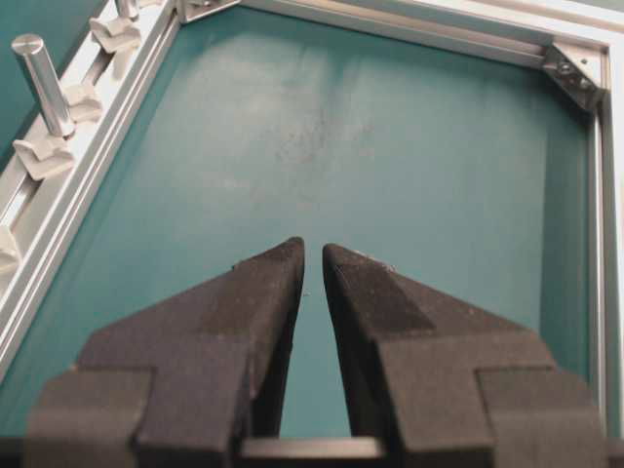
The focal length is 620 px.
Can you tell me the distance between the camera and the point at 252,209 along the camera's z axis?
0.981ft

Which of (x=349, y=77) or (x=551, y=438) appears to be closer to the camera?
(x=551, y=438)

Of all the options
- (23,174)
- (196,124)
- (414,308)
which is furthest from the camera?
(196,124)

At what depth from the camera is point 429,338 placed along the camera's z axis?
80 millimetres

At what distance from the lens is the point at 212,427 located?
67 millimetres

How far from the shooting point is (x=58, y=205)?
0.859 feet

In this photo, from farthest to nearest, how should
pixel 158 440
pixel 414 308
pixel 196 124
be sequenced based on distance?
pixel 196 124 → pixel 414 308 → pixel 158 440

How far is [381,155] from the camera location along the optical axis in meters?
0.321

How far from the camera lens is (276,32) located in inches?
14.22

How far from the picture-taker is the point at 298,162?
12.40 inches

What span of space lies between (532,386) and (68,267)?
0.243 m

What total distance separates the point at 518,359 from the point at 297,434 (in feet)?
0.605

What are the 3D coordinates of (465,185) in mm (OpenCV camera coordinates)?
(83, -22, 315)

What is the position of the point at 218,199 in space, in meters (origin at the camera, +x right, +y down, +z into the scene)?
(-0.040, -0.015, 0.300)

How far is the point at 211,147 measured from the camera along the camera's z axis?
0.316m

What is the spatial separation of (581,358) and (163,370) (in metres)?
0.242

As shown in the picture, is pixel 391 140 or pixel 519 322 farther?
pixel 391 140

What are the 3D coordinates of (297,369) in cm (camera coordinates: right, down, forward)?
(-0.1, 5.8, 25.9)

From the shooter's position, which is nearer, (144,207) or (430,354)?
(430,354)

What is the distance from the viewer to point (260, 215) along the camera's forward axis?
0.976 feet

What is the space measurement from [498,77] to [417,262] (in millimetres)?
136

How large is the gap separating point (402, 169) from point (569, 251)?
0.090 metres

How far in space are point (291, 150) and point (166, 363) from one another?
24.9 centimetres
